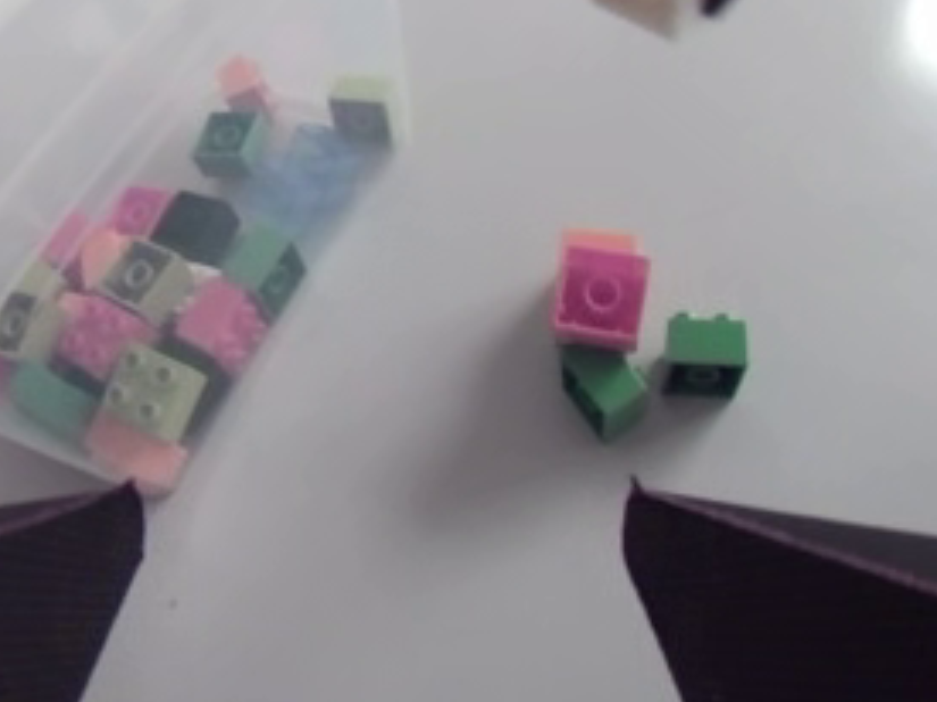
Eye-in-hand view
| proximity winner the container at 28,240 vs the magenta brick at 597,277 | The container. |
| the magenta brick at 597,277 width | 0.033 m. |
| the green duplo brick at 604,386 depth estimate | 0.271 m. |
